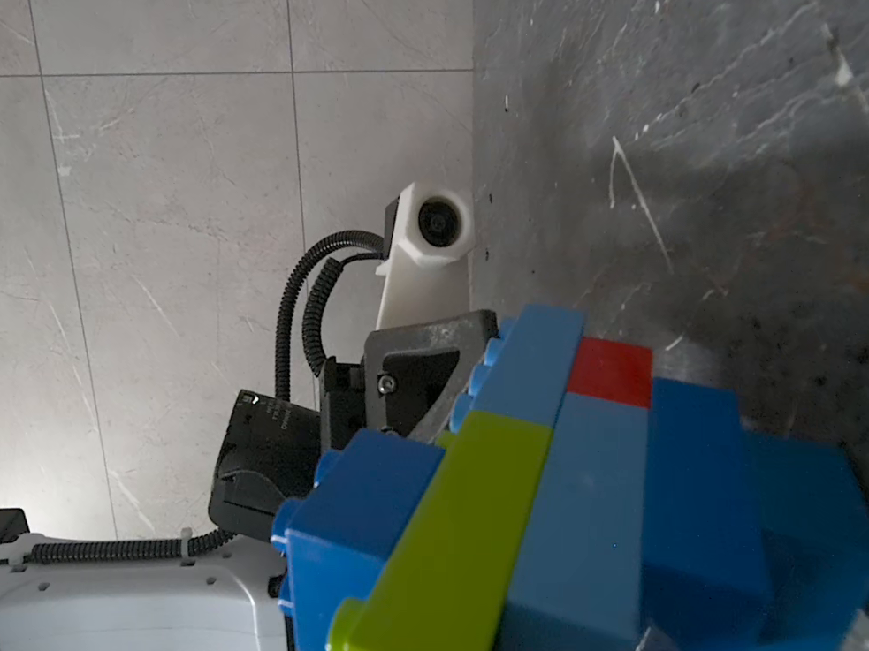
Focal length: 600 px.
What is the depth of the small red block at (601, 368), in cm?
13.5
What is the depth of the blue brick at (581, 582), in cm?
8.5
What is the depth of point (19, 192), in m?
0.591
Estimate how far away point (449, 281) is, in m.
0.277
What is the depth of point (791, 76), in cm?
13.4
